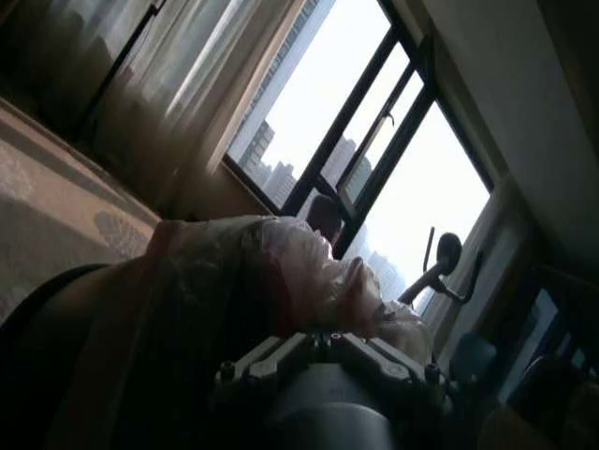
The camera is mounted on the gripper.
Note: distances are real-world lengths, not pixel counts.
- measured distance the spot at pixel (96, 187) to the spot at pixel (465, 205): 11.5 ft
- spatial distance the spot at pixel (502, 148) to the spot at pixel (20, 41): 12.7 ft
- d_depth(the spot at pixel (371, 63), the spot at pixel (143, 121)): 2.5 ft
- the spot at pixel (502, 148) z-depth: 9.9 ft
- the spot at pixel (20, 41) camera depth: 5.9 ft
